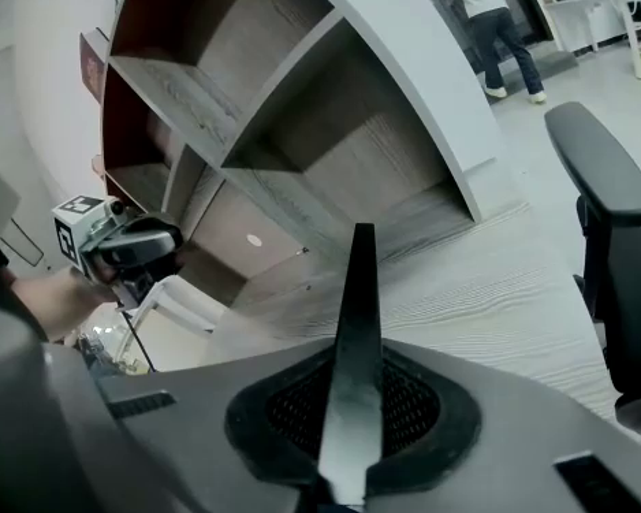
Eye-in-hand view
(1) State how much farther from the camera the point at (334,171) is than the point at (279,67).
Solution: 0.222 m.
(2) how far away is the table @ (517,293) from the camera in this shot
Solution: 0.138 m.
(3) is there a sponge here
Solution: No.
